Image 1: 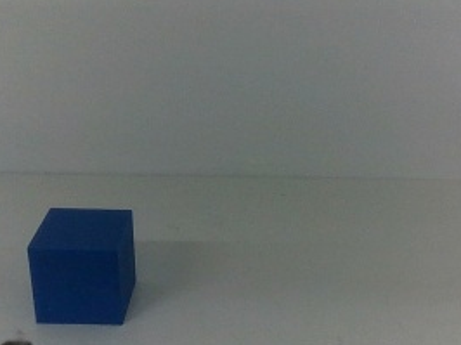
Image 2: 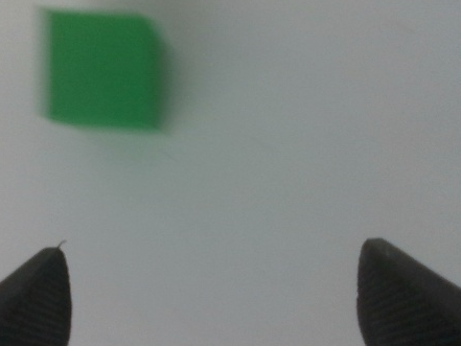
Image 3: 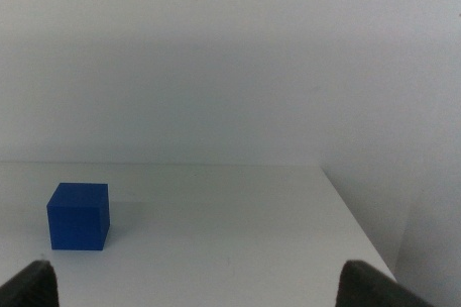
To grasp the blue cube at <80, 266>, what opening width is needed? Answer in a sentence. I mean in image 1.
From the image, the width of the blue cube at <80, 266> is estimated at 6 centimetres.
